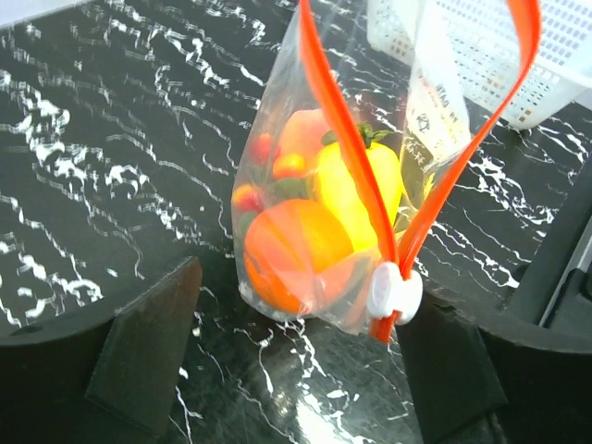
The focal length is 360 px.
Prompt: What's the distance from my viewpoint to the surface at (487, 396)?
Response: 6.1 cm

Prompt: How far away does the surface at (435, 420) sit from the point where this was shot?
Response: 8.2 cm

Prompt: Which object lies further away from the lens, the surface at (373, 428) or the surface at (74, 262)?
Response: the surface at (74, 262)

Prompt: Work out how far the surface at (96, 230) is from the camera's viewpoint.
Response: 34.1 cm

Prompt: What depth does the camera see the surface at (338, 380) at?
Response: 29.6 cm

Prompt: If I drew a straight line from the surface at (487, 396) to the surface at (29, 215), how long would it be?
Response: 40.5 cm

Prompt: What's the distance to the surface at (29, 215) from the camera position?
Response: 34.2 cm

